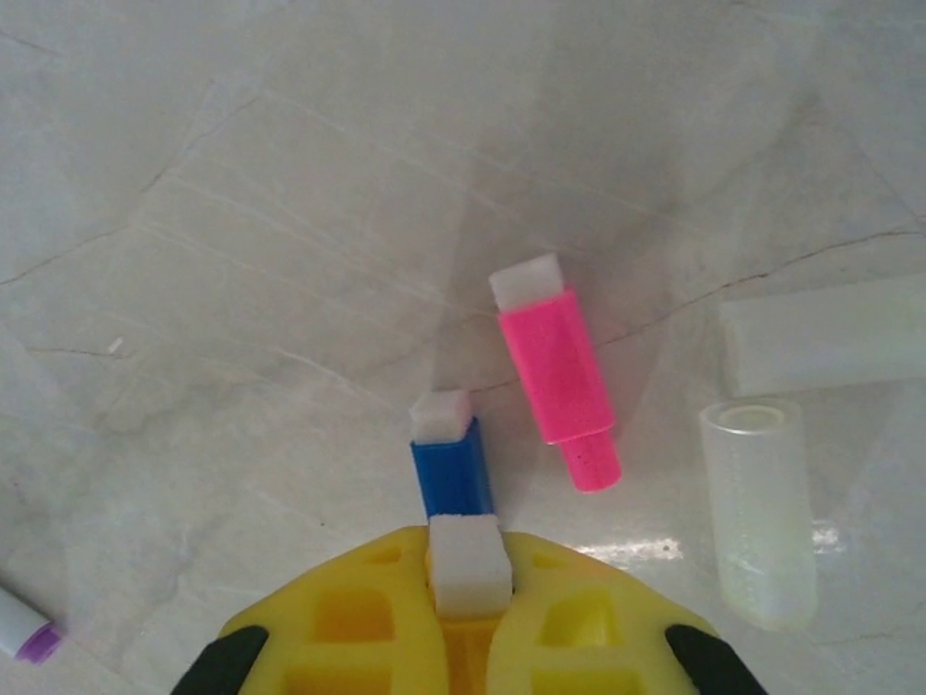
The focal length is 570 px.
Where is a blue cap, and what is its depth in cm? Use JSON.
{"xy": [452, 469], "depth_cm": 10.0}
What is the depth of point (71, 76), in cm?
10.9
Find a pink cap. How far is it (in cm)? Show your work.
Position in the image: (557, 369)
Opposite edges: (536, 303), (598, 490)
Size in the image = √((598 - 536)² + (490 - 303)²) = 197 px
Physical size ≈ 3.5 cm
Distance from the camera = focal length × physical size / size in the image = 570 × 3.5 / 197 = 10.1 cm
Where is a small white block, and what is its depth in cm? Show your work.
Position in the image: (469, 562)
Opposite edges: (431, 567), (510, 563)
Size in the image = √((510 - 431)² + (567 - 563)²) = 79 px
Physical size ≈ 1.1 cm
Distance from the camera = focal length × physical size / size in the image = 570 × 1.1 / 79 = 7.9 cm
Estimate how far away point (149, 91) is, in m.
0.11
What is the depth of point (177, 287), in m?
0.12
